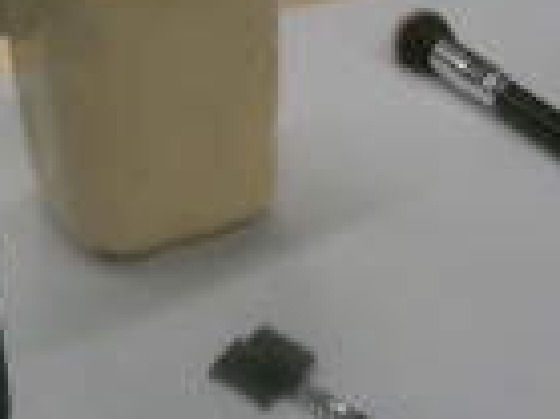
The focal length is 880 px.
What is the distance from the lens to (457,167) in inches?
15.06

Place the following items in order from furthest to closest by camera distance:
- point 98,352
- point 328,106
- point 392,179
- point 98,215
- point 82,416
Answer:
point 328,106
point 392,179
point 98,215
point 98,352
point 82,416

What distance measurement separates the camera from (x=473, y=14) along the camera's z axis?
543 millimetres

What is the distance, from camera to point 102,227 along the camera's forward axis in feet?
1.02

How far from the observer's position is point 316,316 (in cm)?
29.7

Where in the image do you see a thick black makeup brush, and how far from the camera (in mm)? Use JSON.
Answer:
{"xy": [517, 102], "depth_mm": 407}

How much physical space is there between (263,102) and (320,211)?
0.195 feet

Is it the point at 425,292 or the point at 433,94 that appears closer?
the point at 425,292

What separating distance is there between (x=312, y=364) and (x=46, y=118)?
0.12 meters

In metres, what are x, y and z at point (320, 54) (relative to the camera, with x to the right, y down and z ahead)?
(0.023, -0.086, 0.486)

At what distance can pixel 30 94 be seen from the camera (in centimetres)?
31.4

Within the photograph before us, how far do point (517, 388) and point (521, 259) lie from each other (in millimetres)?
71

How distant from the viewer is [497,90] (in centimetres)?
41.7

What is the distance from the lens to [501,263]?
0.32 meters

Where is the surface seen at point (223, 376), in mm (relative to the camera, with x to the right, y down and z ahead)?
(-17, 51, 271)

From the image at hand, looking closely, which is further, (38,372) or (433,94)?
(433,94)

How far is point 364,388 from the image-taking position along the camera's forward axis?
269 millimetres

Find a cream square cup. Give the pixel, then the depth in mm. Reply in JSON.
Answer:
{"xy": [143, 78], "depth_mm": 281}
